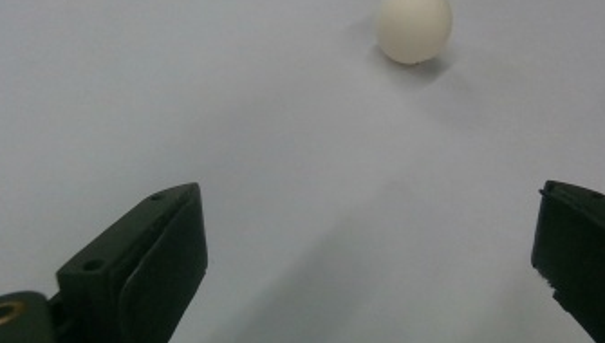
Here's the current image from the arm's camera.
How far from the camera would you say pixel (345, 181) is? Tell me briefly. 17.1 centimeters, roughly.
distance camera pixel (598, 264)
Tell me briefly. Estimated at 6.3 centimeters.
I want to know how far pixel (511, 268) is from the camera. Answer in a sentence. It's roughly 14.9 centimeters from the lens.
